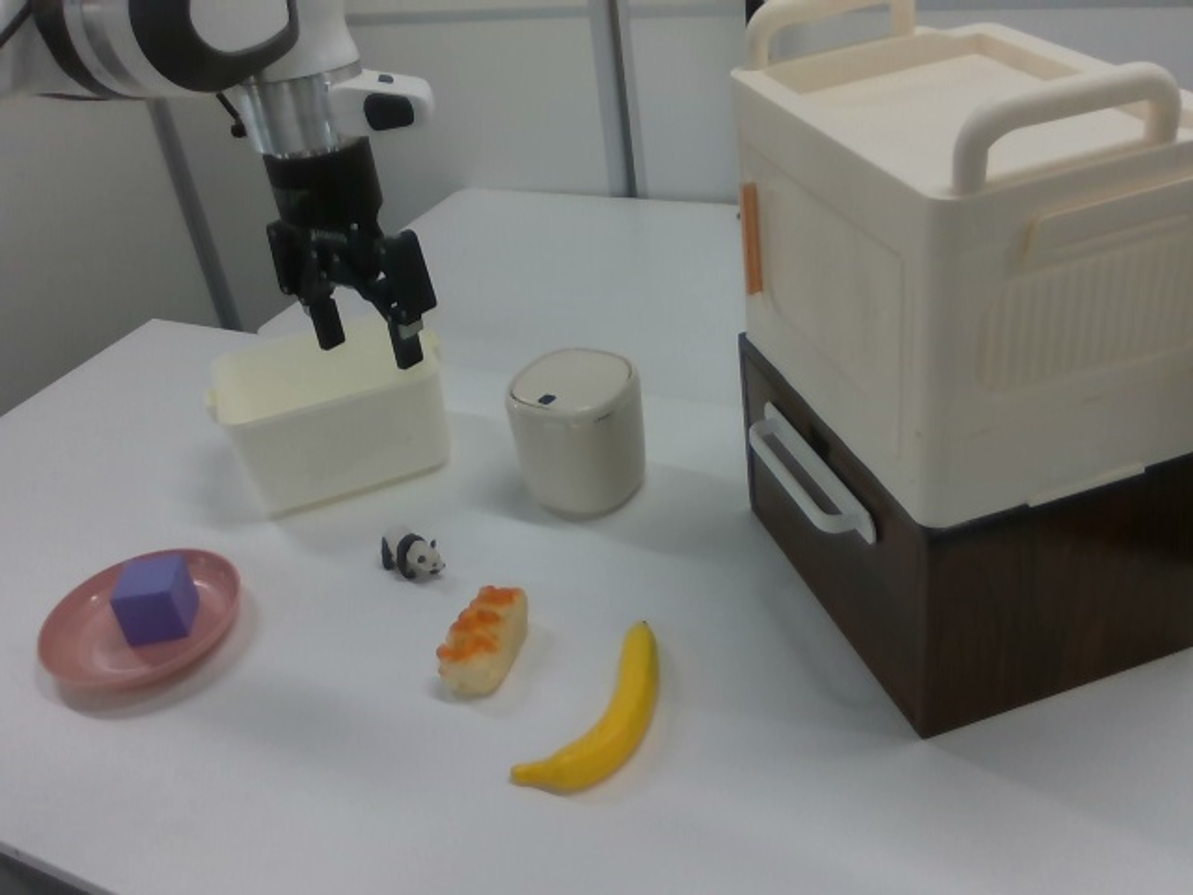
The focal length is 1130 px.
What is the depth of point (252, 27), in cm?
67.6
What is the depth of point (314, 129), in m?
0.754
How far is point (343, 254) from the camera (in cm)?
81.6
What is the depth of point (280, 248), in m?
0.866
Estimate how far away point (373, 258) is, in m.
0.824
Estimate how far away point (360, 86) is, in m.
0.754
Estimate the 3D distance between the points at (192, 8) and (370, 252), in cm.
20.8
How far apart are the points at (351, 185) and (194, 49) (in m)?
0.155
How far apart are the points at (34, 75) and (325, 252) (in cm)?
21.7
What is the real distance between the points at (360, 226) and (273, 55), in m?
0.133
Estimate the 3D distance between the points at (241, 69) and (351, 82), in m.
0.084
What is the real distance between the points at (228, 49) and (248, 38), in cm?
1.7
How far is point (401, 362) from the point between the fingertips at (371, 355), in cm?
5.0
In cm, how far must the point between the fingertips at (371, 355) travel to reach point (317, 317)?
5.3
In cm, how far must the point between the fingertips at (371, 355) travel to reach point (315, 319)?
5.3
